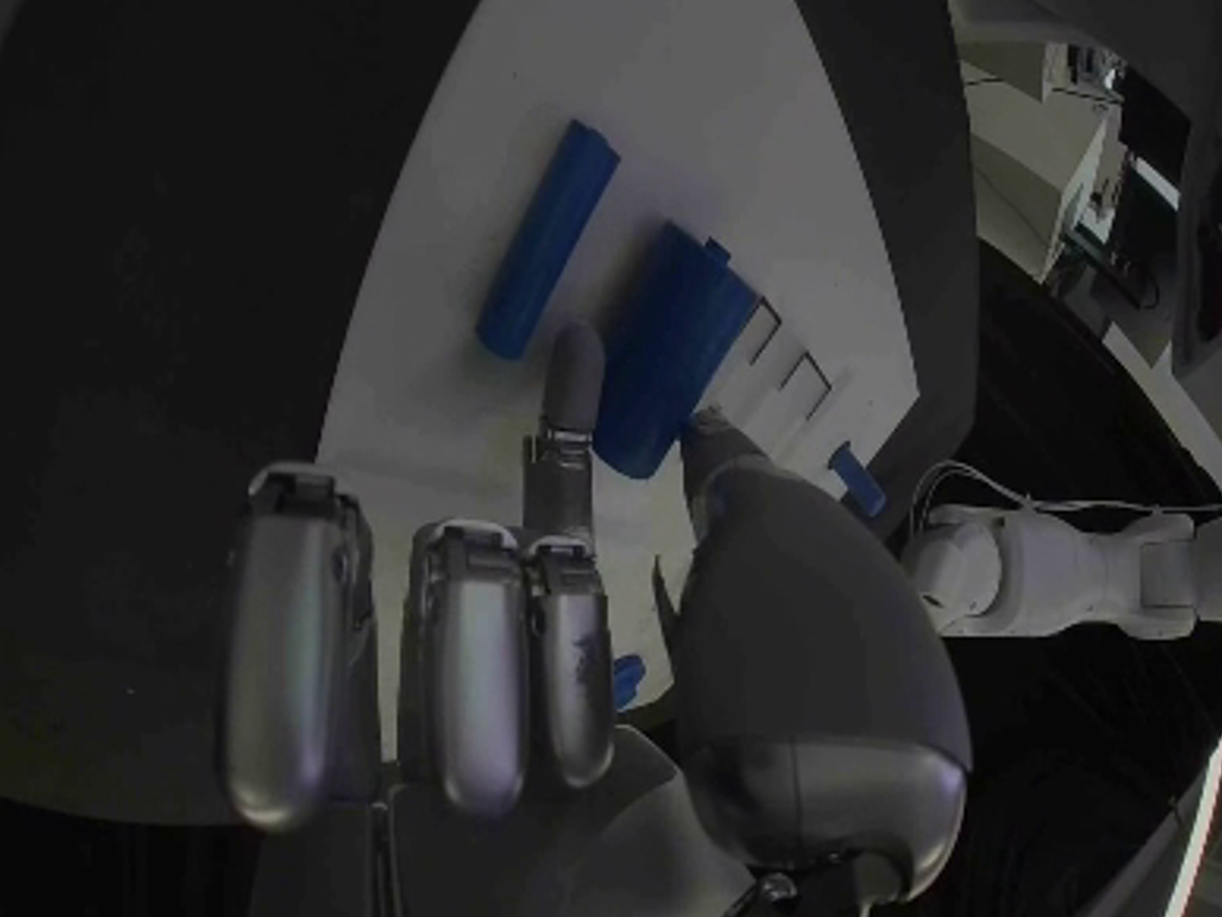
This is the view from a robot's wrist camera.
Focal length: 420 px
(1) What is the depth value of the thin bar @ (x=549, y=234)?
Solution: Around 3.7 in.
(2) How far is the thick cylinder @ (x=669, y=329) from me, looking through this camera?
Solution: About 4.4 in.
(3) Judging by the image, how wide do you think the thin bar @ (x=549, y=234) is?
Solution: roughly 0.6 in
